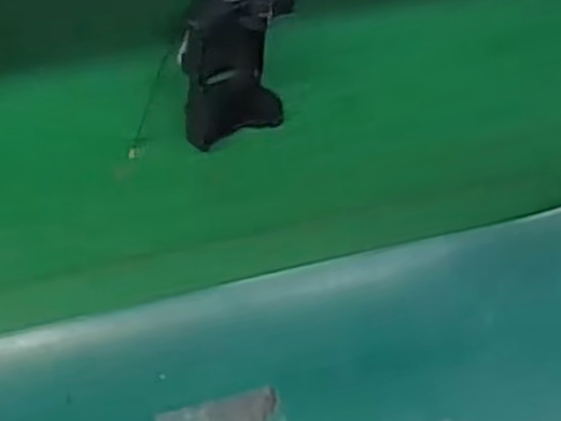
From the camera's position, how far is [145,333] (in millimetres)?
308

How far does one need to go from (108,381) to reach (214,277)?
2.37 inches

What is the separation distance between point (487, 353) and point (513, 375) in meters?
0.011

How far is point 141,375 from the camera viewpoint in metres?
0.299

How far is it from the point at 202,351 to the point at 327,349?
0.046 meters

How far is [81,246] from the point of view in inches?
13.18

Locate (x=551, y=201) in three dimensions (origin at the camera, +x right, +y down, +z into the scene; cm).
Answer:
(11.1, -0.4, 36.4)

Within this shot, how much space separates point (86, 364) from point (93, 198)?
7.7 cm

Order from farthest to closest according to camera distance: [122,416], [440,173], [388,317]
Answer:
[440,173], [388,317], [122,416]

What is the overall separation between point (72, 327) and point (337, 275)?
103 millimetres

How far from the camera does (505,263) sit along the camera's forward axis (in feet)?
1.092

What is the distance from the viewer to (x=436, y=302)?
1.067ft

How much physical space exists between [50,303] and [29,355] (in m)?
0.032

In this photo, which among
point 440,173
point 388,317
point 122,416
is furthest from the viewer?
point 440,173

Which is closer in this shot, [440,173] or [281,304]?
[281,304]

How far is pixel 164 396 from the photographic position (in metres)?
0.297

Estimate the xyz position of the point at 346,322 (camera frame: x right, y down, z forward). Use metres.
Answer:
(0.024, 0.042, 0.318)

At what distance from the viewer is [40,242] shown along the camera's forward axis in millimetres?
335

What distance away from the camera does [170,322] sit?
31.2cm

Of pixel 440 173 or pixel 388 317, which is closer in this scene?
pixel 388 317

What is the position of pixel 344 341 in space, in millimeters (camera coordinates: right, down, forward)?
(23, 48, 314)

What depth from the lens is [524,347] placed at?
1.049 feet

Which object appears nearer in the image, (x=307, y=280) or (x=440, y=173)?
(x=307, y=280)
